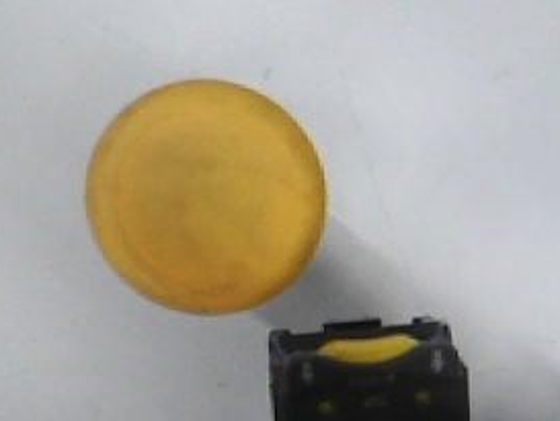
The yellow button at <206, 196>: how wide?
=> Looks like 0.038 m.
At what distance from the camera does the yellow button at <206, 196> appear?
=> It's 0.164 m away.
